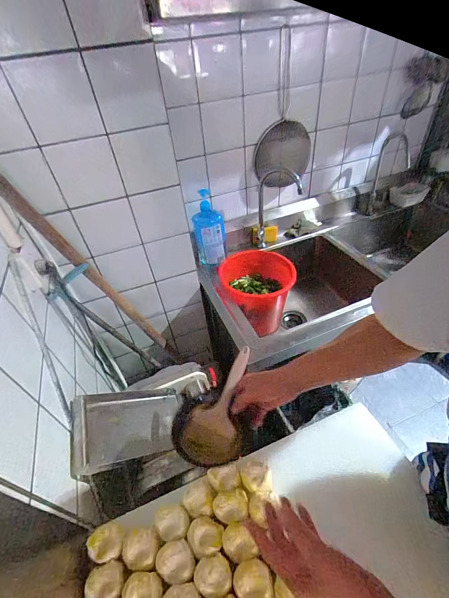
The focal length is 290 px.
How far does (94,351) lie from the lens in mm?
912

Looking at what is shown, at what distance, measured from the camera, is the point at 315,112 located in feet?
3.59

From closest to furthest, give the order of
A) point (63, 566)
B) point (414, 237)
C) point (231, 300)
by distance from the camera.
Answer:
1. point (63, 566)
2. point (231, 300)
3. point (414, 237)

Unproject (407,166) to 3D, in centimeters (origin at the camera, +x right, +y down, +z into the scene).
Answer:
(85.0, -61.8, 133.9)

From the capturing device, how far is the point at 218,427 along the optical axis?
53.2 centimetres

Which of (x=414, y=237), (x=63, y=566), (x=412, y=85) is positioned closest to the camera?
(x=63, y=566)

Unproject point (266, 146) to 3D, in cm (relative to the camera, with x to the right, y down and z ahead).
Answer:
(15.3, -55.5, 104.6)

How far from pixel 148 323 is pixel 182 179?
521mm

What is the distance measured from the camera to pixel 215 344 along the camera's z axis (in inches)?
50.48

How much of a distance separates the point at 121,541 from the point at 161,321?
70.4 cm

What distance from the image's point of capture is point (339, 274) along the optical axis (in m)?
1.44

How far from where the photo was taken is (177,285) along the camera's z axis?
1.04 m

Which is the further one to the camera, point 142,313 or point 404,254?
point 404,254

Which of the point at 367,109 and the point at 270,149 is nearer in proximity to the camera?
the point at 270,149

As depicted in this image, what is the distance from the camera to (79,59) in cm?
59.0

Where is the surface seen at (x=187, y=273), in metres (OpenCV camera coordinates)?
(-0.133, -0.089, 1.019)

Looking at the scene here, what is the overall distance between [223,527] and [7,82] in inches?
36.20

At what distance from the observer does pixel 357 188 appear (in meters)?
1.34

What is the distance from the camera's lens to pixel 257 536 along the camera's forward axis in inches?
15.15

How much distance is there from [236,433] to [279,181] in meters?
0.99

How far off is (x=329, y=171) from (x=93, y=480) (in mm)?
1381

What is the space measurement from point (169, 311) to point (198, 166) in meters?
0.53

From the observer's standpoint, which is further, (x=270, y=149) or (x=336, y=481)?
(x=270, y=149)
